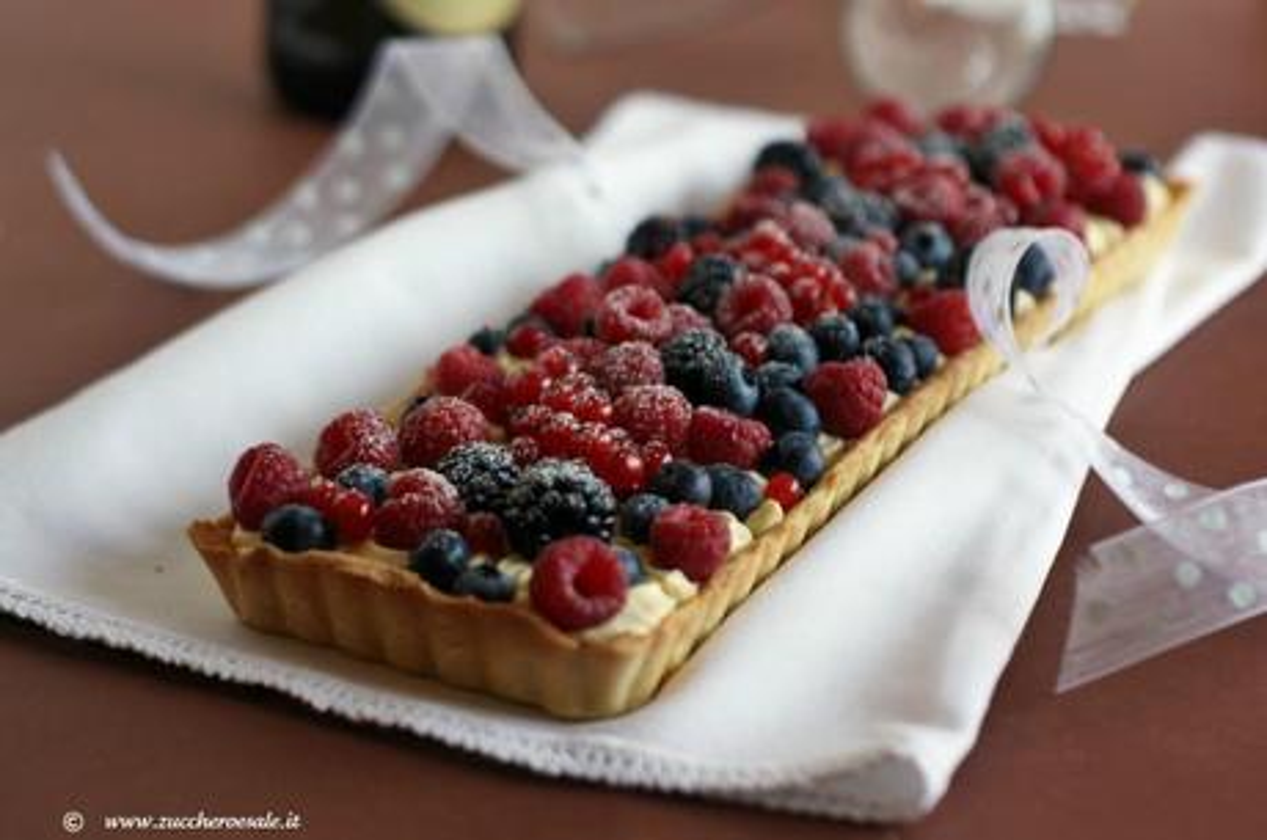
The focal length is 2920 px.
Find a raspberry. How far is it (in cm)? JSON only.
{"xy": [577, 582], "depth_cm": 59.0}
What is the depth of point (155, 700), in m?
0.609
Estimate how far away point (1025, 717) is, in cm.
61.1
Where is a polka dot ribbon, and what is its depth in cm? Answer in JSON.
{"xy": [359, 163], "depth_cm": 90.1}
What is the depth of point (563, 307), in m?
0.726
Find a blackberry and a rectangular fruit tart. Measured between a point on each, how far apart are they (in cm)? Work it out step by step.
Blackberry: pixel (557, 505), depth ≈ 60.5 cm
Rectangular fruit tart: pixel (670, 408), depth ≈ 64.7 cm
Gap across the image ≈ 3.1 cm
Depth gap = 64.7 − 60.5 = 4.2 cm
Distance = √(gap across the image² + depth gap²) = √(3.1² + 4.2²) = 5.2 cm
